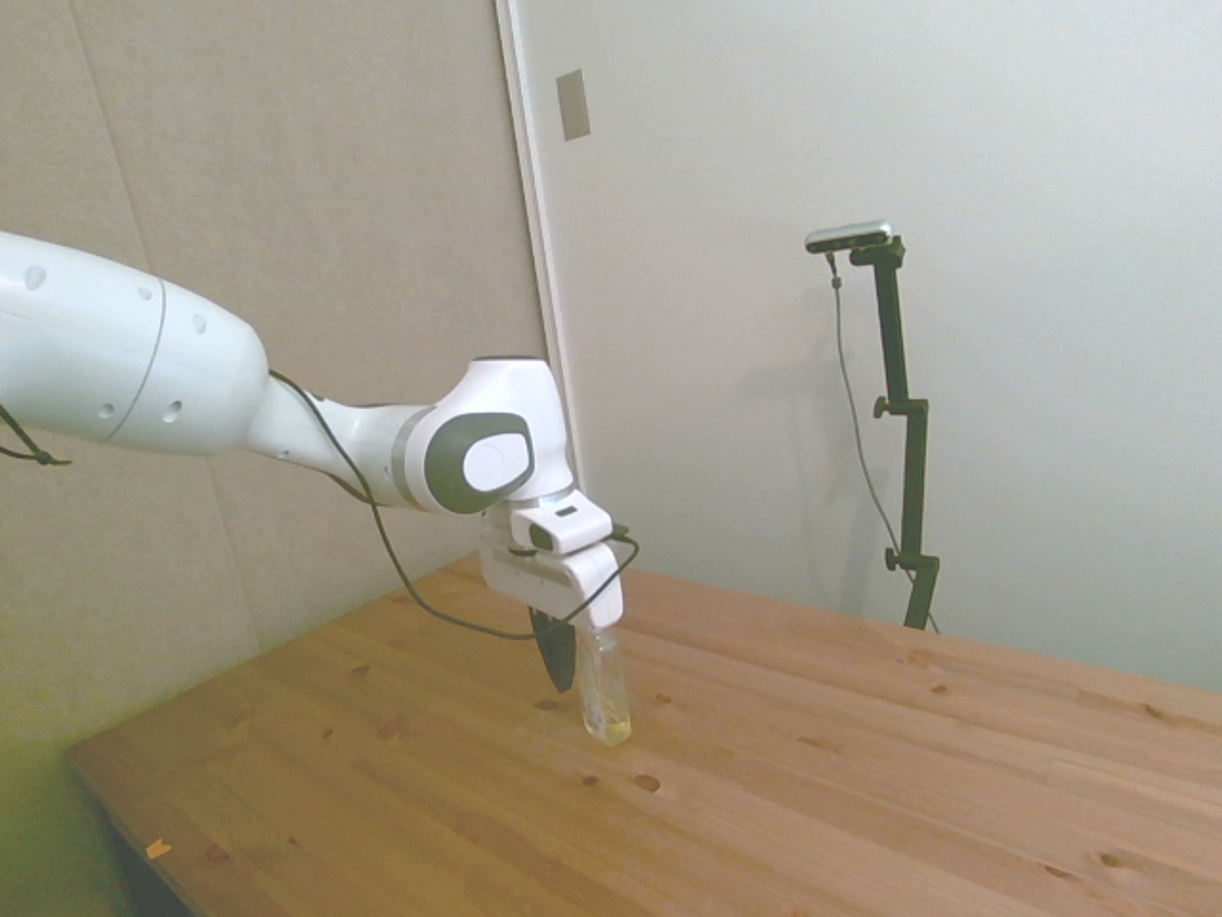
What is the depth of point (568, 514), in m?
0.695
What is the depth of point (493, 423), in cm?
63.7
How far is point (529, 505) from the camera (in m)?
0.698
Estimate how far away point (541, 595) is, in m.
0.740
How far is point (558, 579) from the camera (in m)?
0.713
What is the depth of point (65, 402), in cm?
42.0
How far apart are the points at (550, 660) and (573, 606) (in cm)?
10.7
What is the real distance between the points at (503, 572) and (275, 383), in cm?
30.0
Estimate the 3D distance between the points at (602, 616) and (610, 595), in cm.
2.0
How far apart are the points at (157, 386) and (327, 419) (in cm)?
21.3
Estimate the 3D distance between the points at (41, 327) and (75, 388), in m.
0.036
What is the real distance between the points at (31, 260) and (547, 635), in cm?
52.4
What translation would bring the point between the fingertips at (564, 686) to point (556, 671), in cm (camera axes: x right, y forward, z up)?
-0.7, -1.8, 2.1
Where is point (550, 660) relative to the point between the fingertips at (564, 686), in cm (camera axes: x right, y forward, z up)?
-1.3, -1.4, 3.2
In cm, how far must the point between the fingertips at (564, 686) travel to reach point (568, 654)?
4.4
